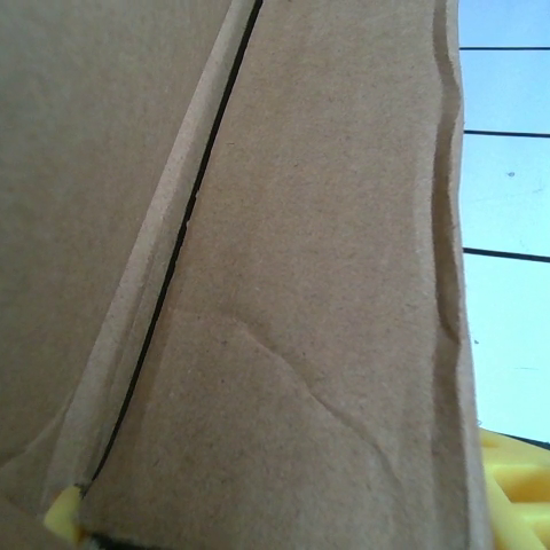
Q: The cardboard at (296, 287): nearer than 0.021 meters to the end effector's fingertips?
A: no
